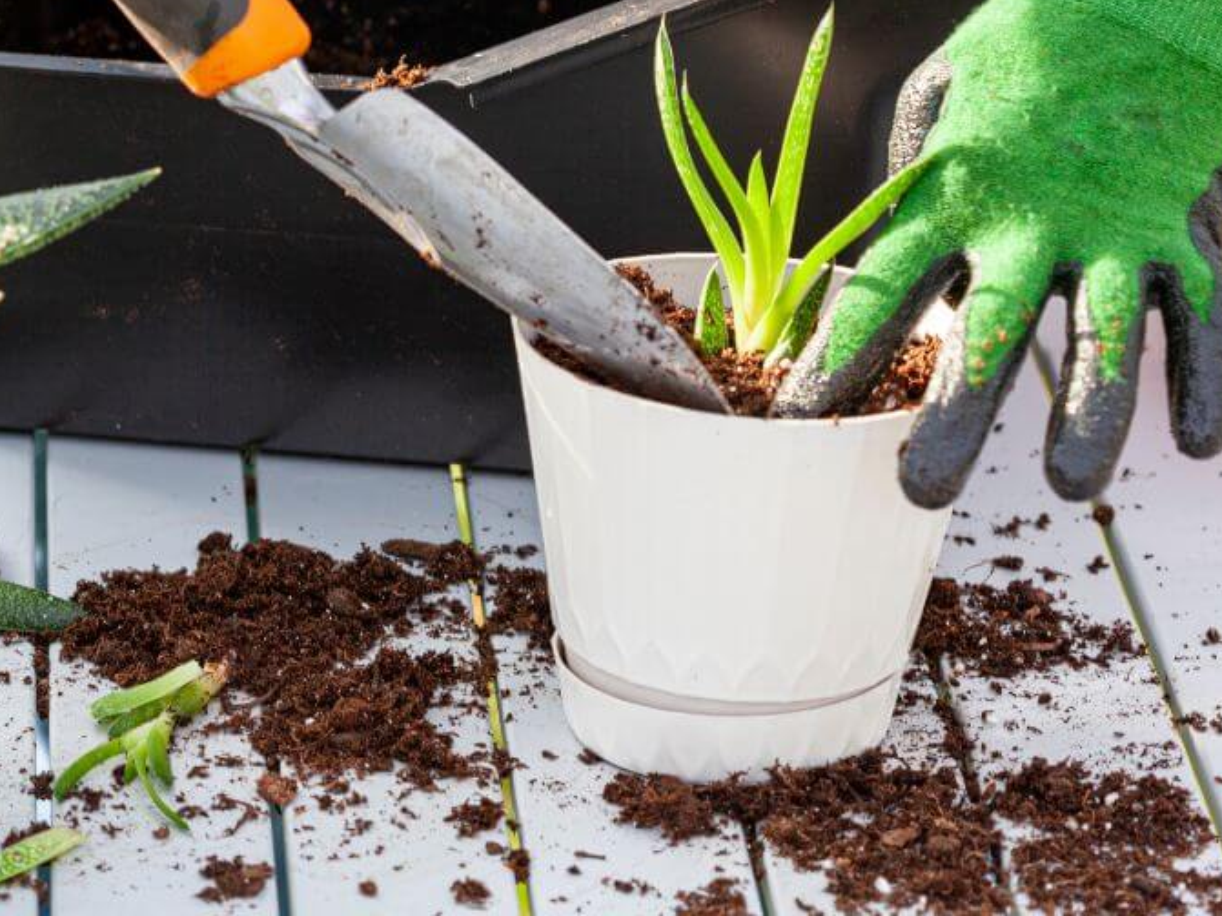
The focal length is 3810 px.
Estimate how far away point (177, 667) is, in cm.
115.7
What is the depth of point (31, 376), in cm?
129.8
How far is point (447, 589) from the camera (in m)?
1.216
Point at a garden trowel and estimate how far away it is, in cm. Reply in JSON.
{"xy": [374, 137], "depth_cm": 110.7}
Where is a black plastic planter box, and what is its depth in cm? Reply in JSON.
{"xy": [505, 70], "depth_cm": 120.6}
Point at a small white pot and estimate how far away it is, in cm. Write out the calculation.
Position in the image: (723, 569)
Edge pixels: (523, 328), (855, 753)
Span in pixels = √((855 - 523)² + (753 - 328)²) = 539 px
True span ≈ 15.4 cm
Distance from the camera = focal length · true span / span in pixels = 3810 · 15.4 / 539 = 108.9 cm
